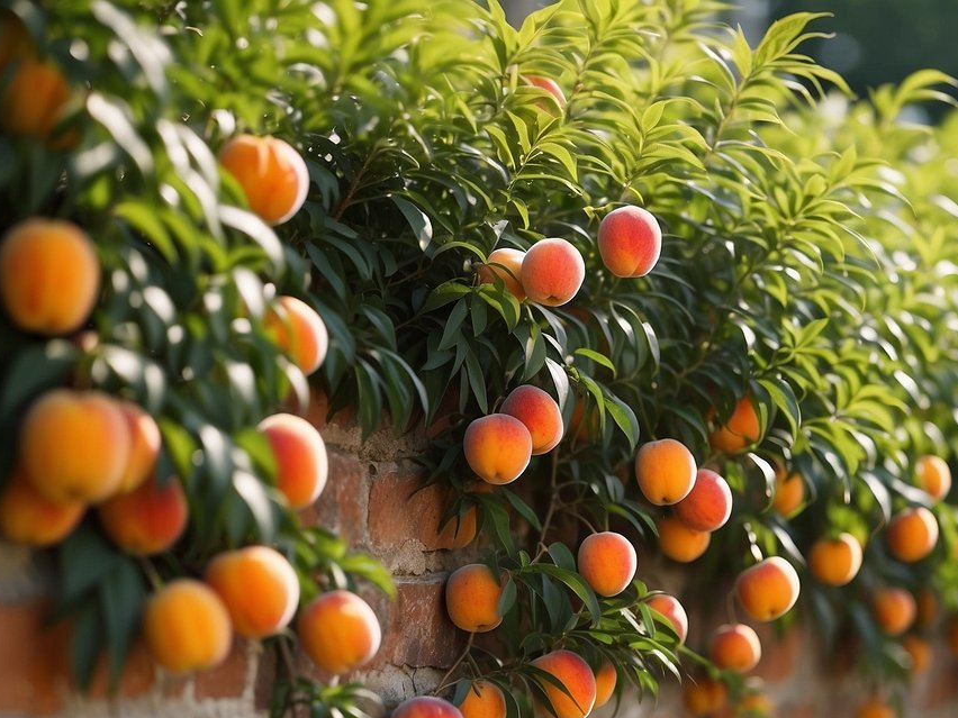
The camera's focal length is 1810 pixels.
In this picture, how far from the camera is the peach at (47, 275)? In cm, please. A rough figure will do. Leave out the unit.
123
